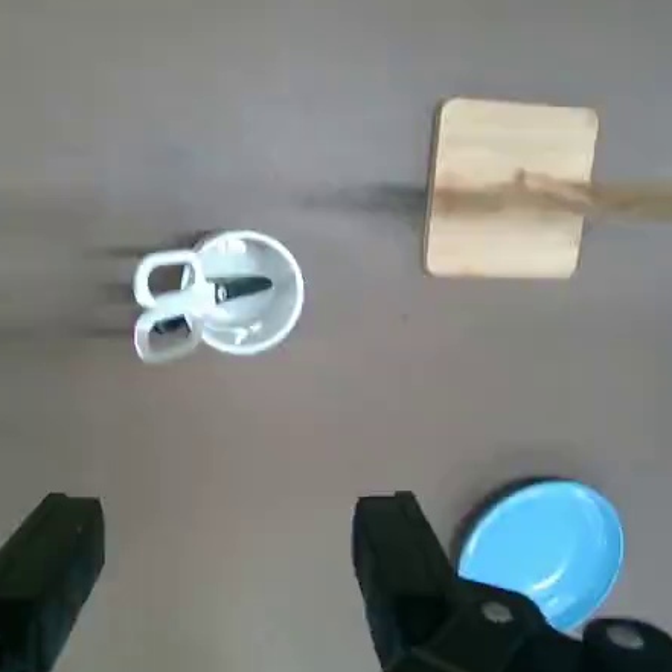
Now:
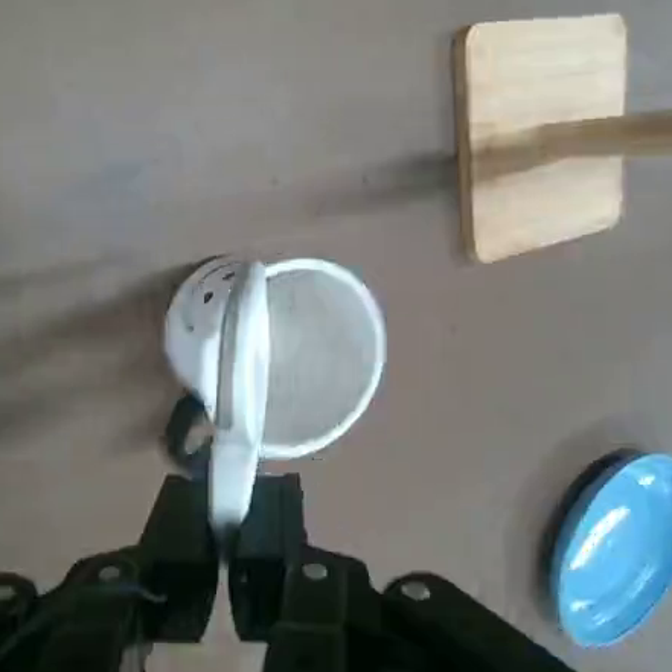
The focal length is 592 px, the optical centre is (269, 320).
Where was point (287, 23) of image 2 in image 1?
[306, 78]
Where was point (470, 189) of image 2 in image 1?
[429, 217]
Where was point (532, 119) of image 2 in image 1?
[494, 175]
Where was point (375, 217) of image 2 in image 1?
[348, 219]
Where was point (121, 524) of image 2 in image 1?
[125, 372]
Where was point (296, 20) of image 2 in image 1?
[313, 77]
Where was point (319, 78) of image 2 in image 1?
[322, 116]
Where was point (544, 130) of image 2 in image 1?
[503, 185]
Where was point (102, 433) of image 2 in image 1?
[128, 309]
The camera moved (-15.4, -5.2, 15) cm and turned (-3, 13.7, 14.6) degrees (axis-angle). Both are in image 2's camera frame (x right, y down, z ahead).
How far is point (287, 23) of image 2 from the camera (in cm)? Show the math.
In image 1: (306, 78)
Lens distortion: small
With the camera's turn undone = (306, 78) rotated by (3, -13.7, -14.6) degrees = (94, 51)
Parallax in x = 94 - 287 = -193 px
Pixels from centre = 94 - 269 = -175 px
Depth = (focal length * move right - pixels from centre * move ahead) / parallax = (592 * (-15.4) - (-175) * 15) / (-193) = (-9116.8 - (-2625)) / (-193) = -6491.8 / (-193) = 33.6 cm
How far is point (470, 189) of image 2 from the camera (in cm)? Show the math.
In image 1: (429, 217)
Lens distortion: small
With the camera's turn undone = (429, 217) rotated by (3, -13.7, -14.6) degrees = (252, 170)
Parallax in x = 252 - 470 = -218 px
Pixels from centre = 252 - 269 = -17 px
Depth = (focal length * move right - pixels from centre * move ahead) / parallax = (592 * (-15.4) - (-17) * 15) / (-218) = (-9116.8 - (-255)) / (-218) = -8861.8 / (-218) = 40.7 cm
